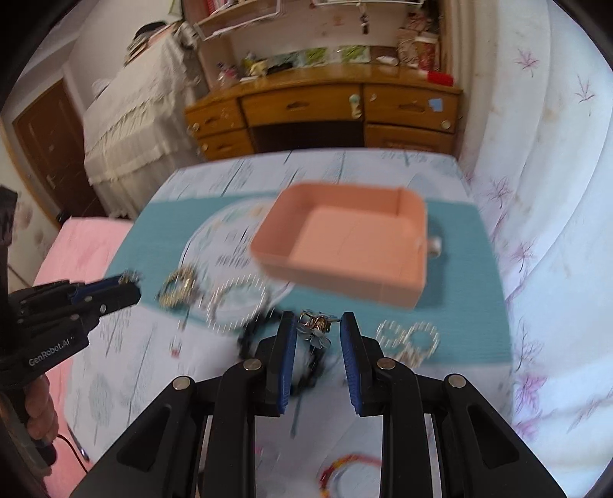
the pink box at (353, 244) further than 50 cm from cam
No
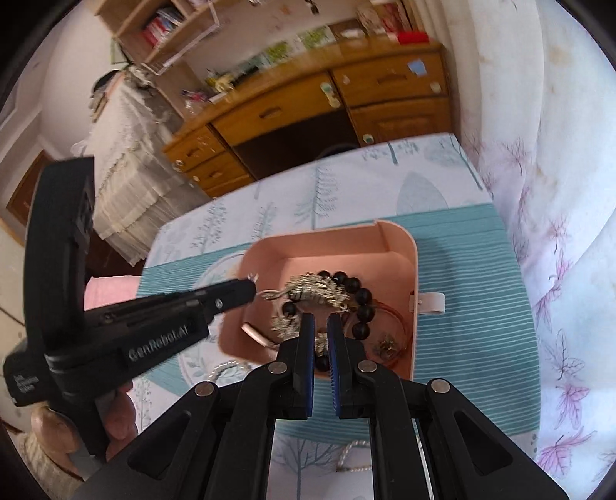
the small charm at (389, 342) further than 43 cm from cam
No
